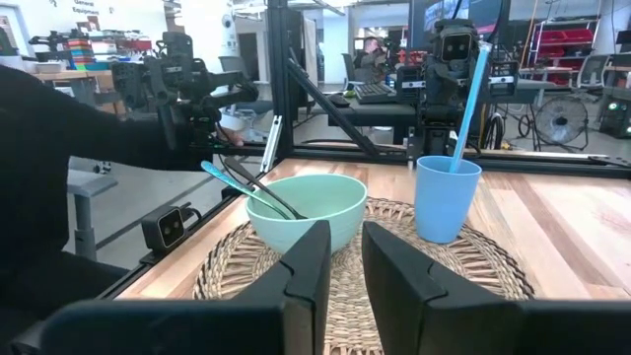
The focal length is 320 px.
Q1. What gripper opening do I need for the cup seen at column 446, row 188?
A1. 6.8 centimetres wide.

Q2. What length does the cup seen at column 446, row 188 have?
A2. About 11.9 centimetres, I think.

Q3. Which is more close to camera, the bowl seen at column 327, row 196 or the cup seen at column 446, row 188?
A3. The cup, by the look of it.

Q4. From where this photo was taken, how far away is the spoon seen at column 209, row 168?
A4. Maybe 41.1 centimetres.

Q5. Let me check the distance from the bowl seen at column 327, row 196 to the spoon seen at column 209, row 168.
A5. Estimated: 16.4 centimetres.

